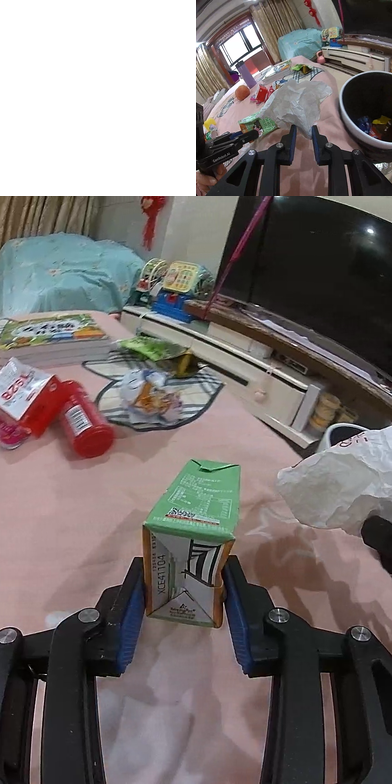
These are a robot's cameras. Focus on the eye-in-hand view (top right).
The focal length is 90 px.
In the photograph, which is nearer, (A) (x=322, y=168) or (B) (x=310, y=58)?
(A) (x=322, y=168)

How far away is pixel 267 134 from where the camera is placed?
203mm

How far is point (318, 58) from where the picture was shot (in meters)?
1.60

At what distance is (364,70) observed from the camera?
2.740 feet

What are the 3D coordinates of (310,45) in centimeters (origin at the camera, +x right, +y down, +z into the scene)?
(27.8, -95.8, 145.8)

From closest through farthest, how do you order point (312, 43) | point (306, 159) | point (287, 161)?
point (287, 161), point (306, 159), point (312, 43)

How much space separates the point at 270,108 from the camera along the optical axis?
0.11m

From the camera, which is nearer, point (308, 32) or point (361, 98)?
point (361, 98)

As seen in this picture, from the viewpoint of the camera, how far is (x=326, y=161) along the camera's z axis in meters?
0.06

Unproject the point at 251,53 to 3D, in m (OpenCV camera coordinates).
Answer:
(-1.815, -1.883, 3.328)

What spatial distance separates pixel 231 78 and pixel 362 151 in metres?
3.03

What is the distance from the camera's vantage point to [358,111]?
0.697 ft

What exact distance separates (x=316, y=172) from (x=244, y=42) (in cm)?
436.7

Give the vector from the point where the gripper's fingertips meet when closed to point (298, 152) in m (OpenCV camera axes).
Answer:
(-0.007, 0.049, 0.015)

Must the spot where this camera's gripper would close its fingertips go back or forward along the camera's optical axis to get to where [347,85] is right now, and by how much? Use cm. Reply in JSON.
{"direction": "forward", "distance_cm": 5.9}

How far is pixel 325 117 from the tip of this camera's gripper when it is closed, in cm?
6.1

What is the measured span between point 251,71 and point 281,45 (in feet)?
7.27

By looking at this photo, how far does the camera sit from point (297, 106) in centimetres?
11.6

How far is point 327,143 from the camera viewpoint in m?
0.07

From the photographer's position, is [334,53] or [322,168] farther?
[334,53]

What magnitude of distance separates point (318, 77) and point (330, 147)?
254 millimetres

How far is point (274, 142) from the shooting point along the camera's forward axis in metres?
0.18

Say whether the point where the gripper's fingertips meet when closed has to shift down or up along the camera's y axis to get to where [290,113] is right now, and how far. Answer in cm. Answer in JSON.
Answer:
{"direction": "up", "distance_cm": 2.5}

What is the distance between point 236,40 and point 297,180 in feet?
14.80

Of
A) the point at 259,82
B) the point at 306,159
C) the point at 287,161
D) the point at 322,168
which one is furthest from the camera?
the point at 259,82

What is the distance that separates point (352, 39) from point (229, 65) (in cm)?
433.7

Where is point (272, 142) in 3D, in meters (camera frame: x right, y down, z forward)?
(-0.049, 0.094, 0.181)
